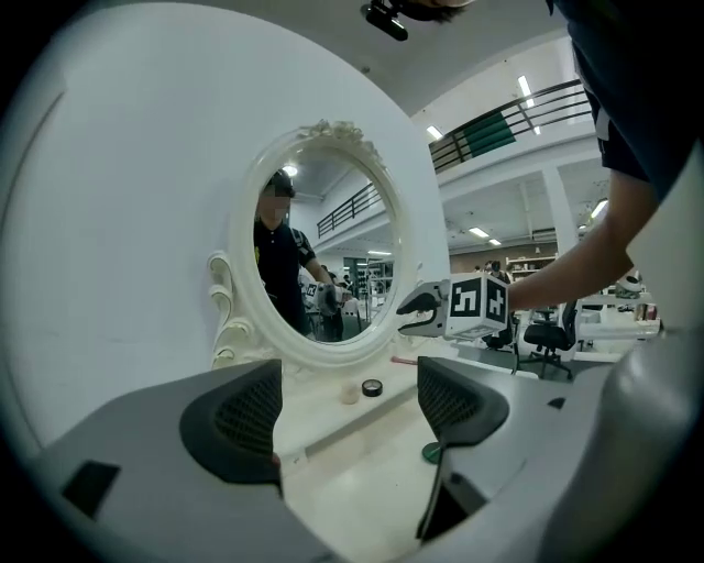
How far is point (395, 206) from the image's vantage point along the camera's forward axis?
55.2 cm

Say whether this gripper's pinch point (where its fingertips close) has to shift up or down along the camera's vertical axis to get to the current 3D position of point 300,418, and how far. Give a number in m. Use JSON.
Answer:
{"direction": "down", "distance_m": 0.224}

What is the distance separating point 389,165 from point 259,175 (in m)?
0.507

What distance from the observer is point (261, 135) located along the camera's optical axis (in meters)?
0.309

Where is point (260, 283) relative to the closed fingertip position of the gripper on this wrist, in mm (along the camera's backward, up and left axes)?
(-191, 45, 183)

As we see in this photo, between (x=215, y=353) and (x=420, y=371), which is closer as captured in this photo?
(x=420, y=371)

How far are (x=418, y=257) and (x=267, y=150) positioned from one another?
22.37 inches

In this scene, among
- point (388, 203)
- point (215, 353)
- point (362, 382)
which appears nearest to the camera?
point (215, 353)

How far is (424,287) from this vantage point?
316 millimetres

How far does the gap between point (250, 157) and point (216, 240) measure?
20.9 cm

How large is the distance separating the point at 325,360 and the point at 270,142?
1.779ft

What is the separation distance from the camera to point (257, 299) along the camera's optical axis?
294 mm

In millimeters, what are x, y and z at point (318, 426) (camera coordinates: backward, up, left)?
(-248, -276, 58)

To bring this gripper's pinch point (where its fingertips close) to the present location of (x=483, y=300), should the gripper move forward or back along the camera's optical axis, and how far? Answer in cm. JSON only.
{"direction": "forward", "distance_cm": 6.2}

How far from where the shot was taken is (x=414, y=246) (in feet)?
1.878

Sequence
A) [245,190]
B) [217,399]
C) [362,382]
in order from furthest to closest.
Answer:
1. [362,382]
2. [245,190]
3. [217,399]

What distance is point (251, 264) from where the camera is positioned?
0.292 meters

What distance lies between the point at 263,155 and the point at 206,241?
228 millimetres

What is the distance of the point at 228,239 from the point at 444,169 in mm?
3719

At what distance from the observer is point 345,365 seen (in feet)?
1.278

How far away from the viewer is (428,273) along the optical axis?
692 mm

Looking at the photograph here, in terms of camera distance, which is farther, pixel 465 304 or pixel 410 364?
pixel 410 364

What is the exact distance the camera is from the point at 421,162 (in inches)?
30.47

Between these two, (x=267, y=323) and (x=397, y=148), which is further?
(x=397, y=148)

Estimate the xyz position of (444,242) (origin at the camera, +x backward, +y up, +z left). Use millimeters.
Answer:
(-834, 201, -525)

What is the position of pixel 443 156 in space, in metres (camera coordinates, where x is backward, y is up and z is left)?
(-2.586, 2.419, -1.856)

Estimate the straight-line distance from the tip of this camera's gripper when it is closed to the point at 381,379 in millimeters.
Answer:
371
